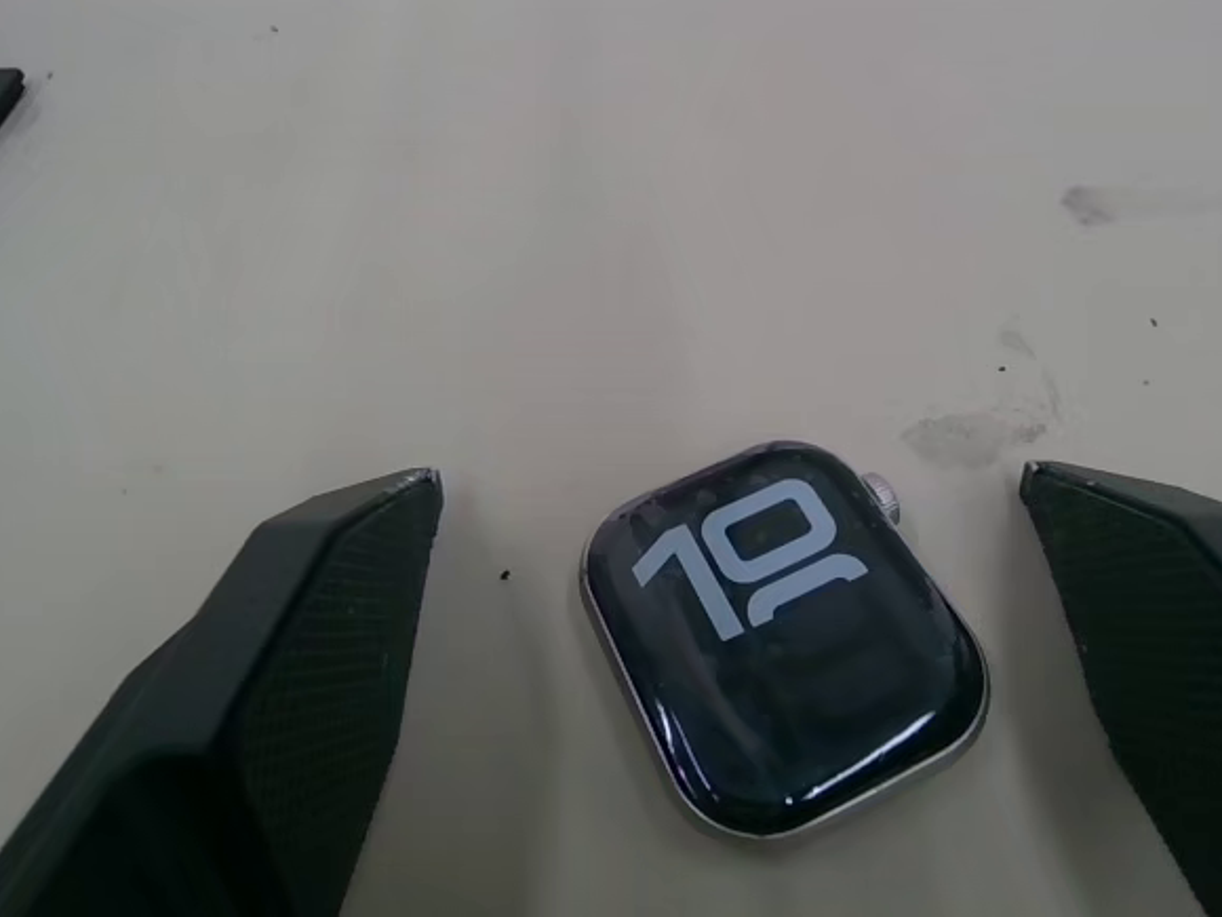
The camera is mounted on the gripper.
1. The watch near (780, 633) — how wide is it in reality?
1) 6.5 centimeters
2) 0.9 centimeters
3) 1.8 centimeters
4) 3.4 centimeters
4
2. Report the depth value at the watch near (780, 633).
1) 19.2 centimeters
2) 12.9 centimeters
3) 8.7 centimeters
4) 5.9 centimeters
3
